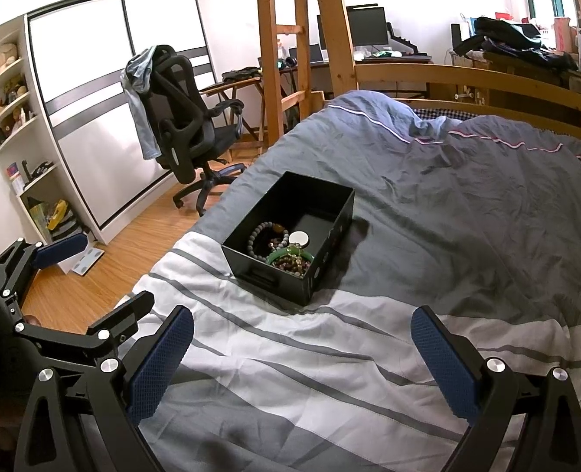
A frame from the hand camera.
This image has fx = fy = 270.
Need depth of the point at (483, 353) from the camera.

20.3cm

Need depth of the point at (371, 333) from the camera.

26.4cm

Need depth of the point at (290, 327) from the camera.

29.2cm

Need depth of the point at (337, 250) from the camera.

37.7cm

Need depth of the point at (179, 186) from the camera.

215.7cm

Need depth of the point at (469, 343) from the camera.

7.4cm

